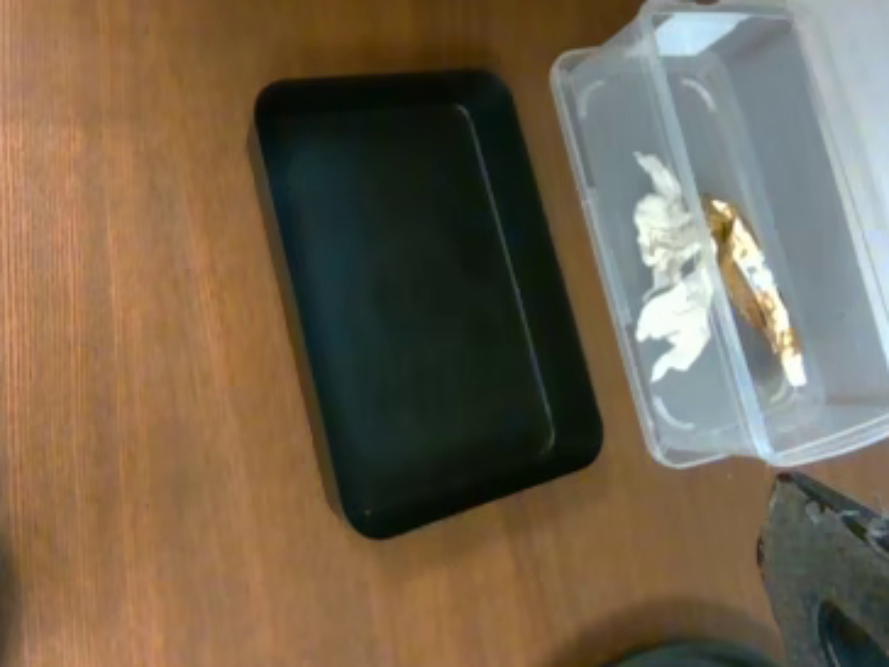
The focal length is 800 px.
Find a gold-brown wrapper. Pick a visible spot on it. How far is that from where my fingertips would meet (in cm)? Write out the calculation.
Where the fingertips would meet: pixel (378, 522), depth ≈ 9.5 cm
Gold-brown wrapper: pixel (738, 255), depth ≈ 60.3 cm
Ahead = object depth − fingertip depth = 60.3 − 9.5 = 50.8 cm
Right of the fingertips ≈ 26.9 cm
Down from the fingertips ≈ -2.3 cm
Straight-line distance = √(ahead² + right² + down²) = √(50.8² + 26.9² + (-2.3)²) = 57.5 cm
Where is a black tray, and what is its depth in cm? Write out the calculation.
Location: (445, 377)
Edges: (363, 75), (478, 505)
Size in the image = √((478 − 363)² + (505 − 75)²) = 445 px
Real size ≈ 28.2 cm
Distance from the camera = focal length × real size ÷ size in the image = 800 × 28.2 ÷ 445 = 50.7 cm
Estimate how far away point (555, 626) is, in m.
0.503
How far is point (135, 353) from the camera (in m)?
0.436
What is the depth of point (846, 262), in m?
0.609
